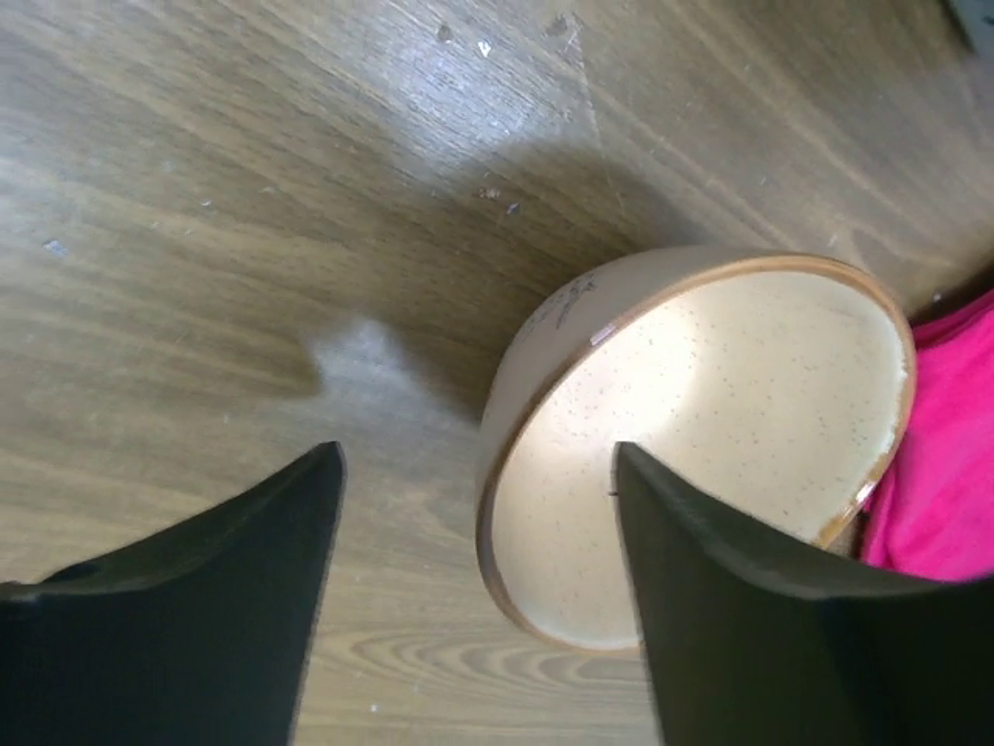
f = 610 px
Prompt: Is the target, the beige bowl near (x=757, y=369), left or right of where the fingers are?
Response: I'd say right.

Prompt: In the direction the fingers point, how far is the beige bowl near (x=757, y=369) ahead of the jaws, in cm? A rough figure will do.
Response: 3 centimeters ahead.

